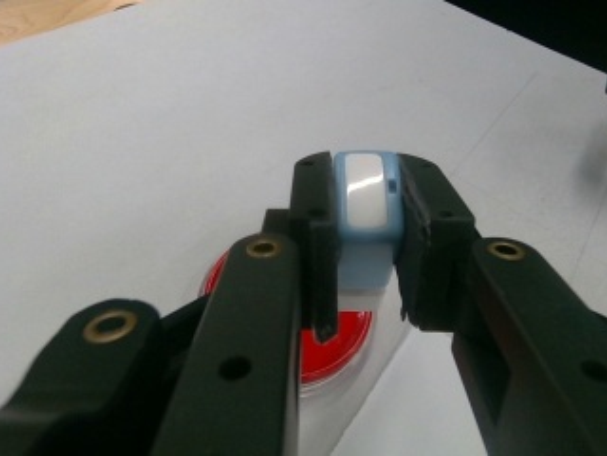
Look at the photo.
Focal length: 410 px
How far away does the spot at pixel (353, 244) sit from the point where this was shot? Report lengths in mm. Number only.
99

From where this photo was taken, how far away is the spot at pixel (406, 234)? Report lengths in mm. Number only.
95

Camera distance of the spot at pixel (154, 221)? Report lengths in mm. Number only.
218

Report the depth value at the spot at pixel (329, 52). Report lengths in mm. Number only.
339

